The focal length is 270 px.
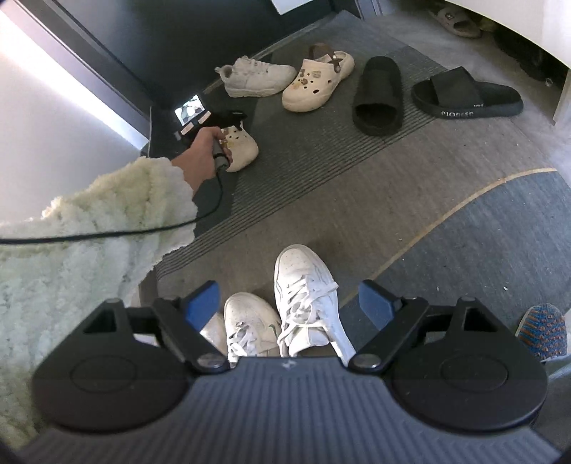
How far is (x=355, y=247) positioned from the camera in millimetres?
480

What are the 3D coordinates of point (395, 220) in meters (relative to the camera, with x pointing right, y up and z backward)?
(0.192, 0.005, -0.466)

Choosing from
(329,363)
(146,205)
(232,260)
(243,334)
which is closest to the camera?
(329,363)

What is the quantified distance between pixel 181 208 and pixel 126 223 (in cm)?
9.2

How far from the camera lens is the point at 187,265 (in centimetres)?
64.0

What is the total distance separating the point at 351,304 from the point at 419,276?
127mm

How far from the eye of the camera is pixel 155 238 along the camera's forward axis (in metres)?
0.323

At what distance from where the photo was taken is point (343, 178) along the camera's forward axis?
0.547 meters

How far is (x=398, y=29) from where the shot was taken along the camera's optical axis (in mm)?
685

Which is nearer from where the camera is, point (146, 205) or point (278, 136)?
point (146, 205)

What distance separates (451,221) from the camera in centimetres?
41.7

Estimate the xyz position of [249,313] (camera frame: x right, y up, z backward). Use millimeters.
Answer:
(-75, -159, -450)

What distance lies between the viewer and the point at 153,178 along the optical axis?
0.333 meters

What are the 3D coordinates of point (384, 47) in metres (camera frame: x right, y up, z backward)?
(0.291, 0.553, -0.666)

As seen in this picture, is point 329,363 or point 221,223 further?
point 221,223

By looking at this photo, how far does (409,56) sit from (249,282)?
75.4 centimetres

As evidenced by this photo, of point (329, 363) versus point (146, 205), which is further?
point (146, 205)

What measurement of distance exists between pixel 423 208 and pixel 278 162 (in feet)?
1.182

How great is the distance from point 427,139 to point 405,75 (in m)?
0.237

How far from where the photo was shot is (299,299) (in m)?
0.384

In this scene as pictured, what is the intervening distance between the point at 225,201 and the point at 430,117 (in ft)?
1.784

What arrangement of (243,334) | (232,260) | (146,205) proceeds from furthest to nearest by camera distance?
(232,260)
(243,334)
(146,205)

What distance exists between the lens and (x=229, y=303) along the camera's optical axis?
1.564 ft
